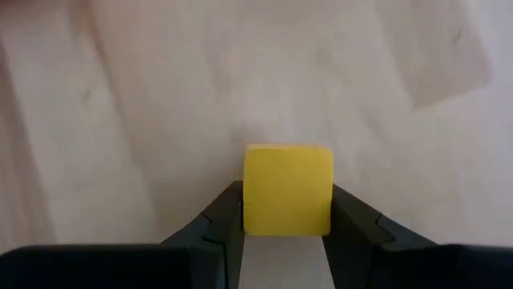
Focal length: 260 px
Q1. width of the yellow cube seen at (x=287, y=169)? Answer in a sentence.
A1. The span of the yellow cube seen at (x=287, y=169) from edge to edge is 3.0 centimeters.

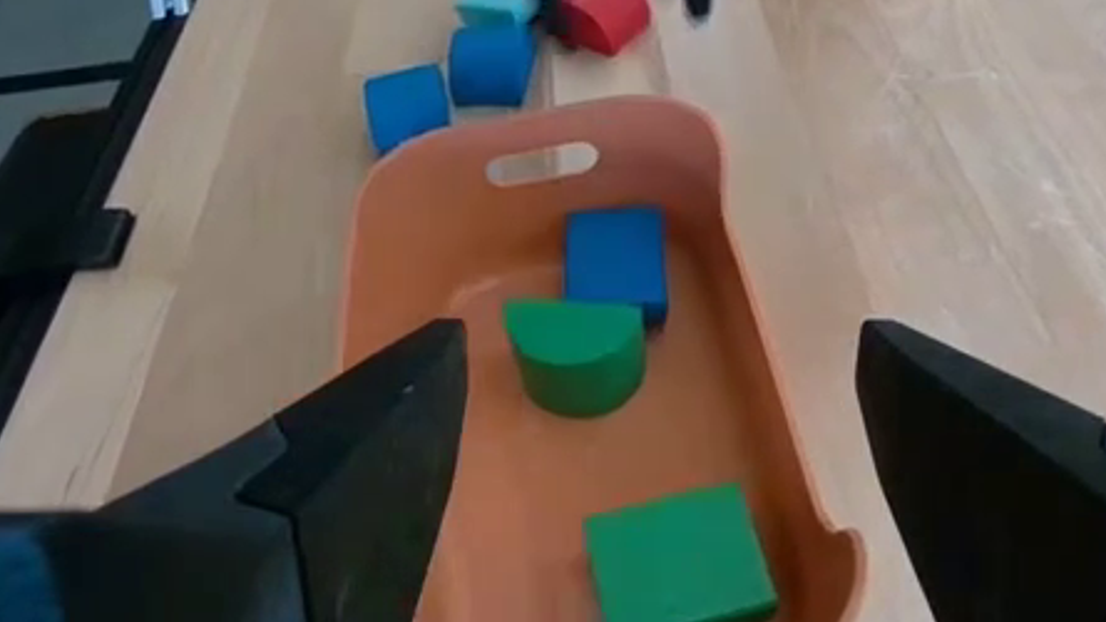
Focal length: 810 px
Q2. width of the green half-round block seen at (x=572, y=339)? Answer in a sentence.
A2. The span of the green half-round block seen at (x=572, y=339) from edge to edge is 3.5 centimeters.

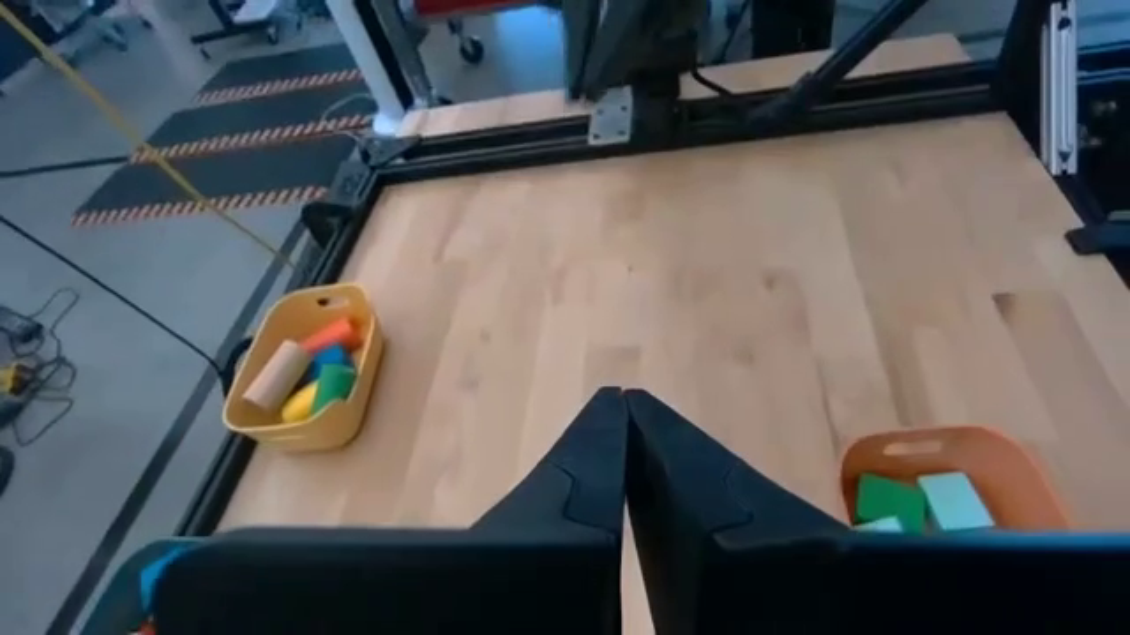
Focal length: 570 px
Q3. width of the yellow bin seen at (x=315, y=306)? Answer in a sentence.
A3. The span of the yellow bin seen at (x=315, y=306) from edge to edge is 11.7 centimeters.

